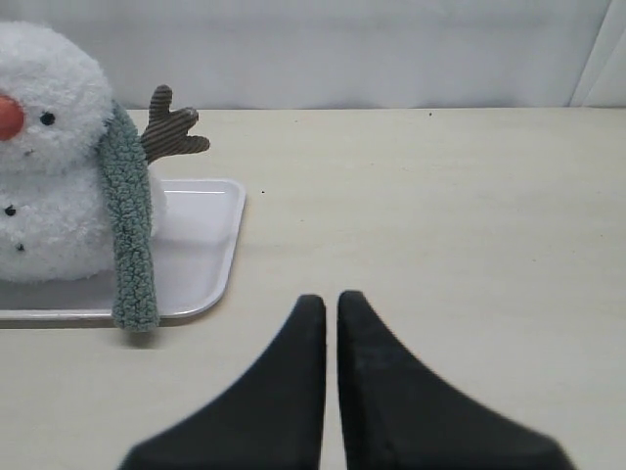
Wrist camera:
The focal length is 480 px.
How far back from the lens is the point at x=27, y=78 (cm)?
Approx. 28.5 cm.
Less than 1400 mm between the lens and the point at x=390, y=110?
Yes.
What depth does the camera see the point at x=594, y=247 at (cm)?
Approx. 44.1 cm.
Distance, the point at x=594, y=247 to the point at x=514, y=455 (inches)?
Approx. 17.9 in.
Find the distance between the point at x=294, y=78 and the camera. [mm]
Approx. 694 mm.
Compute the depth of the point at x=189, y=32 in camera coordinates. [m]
Approx. 0.662 m.
